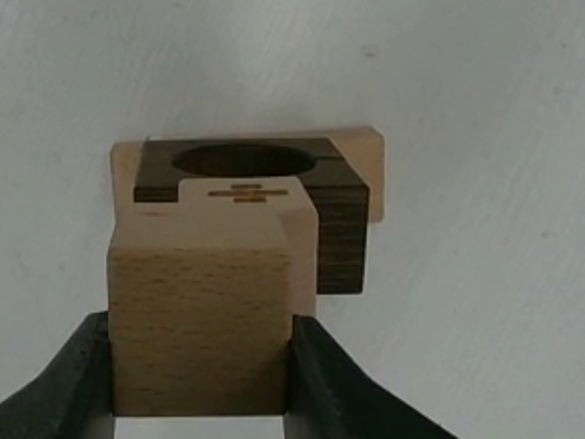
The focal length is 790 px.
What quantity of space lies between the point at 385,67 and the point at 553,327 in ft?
0.387

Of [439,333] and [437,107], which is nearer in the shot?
[437,107]

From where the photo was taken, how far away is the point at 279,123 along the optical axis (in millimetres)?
266

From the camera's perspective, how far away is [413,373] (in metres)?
0.301

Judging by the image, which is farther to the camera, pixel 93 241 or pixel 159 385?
pixel 93 241

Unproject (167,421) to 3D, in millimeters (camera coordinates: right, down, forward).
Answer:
(-47, 76, 294)

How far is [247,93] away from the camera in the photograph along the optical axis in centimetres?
26.1

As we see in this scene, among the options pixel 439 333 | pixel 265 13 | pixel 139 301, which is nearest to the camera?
pixel 139 301

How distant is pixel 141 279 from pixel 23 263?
15.9 cm

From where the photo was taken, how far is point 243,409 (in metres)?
0.133

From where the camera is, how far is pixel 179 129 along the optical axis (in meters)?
0.262

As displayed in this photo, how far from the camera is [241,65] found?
10.17 inches

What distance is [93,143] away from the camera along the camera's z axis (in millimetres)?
259

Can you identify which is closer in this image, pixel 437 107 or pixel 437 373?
pixel 437 107

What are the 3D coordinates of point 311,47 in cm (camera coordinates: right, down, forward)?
(0.6, -5.6, 26.0)

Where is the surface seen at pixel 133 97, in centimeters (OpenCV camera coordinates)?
(-5.3, -4.0, 25.6)

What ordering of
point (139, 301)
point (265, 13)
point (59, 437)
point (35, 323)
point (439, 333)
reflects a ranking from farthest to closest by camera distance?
point (439, 333)
point (35, 323)
point (265, 13)
point (139, 301)
point (59, 437)

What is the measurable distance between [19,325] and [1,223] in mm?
39

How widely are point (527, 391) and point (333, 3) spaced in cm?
16.4

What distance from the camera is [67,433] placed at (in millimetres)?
88

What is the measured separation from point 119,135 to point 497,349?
160mm

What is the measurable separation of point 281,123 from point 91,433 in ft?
0.567

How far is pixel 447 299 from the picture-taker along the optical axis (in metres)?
0.293
